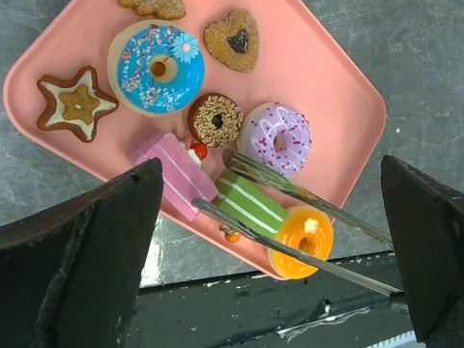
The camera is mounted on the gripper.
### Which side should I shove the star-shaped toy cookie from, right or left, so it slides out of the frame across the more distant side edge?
Left

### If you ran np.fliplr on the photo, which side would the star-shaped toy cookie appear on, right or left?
Right

